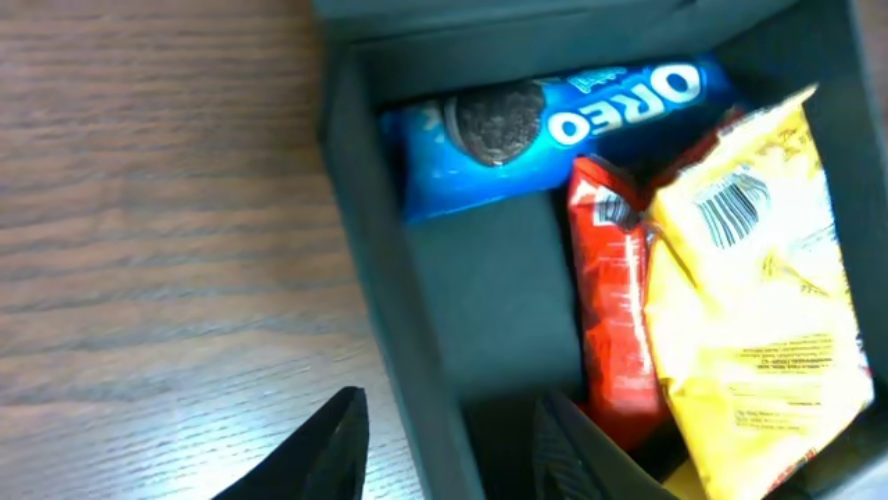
<question>I need the approach-axis distance from the fingertips to the red packet @ x=609, y=306.</question>
<answer>3.0 inches</answer>
<question>Along the approach direction, how far must the gripper still advance to reach the blue Oreo packet @ x=557, y=118?</question>
<answer>4.0 inches</answer>
<question>What's the straight-line gap from fingertip to the yellow bag @ x=756, y=306?</question>
<answer>4.8 inches</answer>
